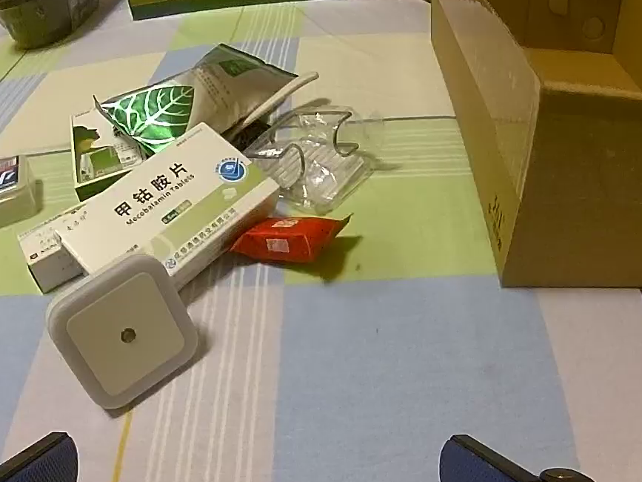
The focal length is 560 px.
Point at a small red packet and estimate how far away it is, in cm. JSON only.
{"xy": [279, 239], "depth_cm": 31.1}
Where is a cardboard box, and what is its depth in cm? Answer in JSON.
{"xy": [640, 146], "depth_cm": 20.4}
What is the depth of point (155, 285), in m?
0.269
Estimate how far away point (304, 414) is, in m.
0.265
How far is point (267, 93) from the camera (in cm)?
42.2
